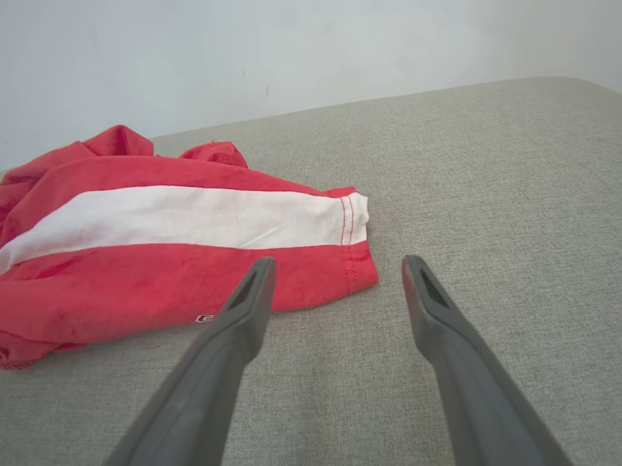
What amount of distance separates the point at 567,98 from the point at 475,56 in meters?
0.262

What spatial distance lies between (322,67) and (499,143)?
1.328 ft

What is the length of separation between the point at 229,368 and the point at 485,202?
20.4 cm

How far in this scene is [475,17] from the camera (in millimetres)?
505

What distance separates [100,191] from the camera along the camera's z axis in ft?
0.654

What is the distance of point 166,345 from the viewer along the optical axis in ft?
0.633

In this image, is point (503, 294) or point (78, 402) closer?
point (503, 294)

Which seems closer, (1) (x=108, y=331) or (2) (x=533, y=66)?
(1) (x=108, y=331)

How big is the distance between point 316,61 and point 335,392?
1.859ft

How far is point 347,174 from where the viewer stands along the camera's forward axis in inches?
10.63

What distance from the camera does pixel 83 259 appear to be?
19.2 cm

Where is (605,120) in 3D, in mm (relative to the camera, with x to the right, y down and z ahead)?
(279, -109, 270)

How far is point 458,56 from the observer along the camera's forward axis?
21.20 inches

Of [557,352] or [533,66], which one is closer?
[557,352]

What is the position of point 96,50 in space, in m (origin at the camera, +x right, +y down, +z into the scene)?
(-0.370, -0.315, 0.603)

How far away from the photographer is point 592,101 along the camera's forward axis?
1.016ft

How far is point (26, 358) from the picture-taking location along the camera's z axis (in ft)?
0.606

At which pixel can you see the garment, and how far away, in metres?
(160, 219), 0.190 metres
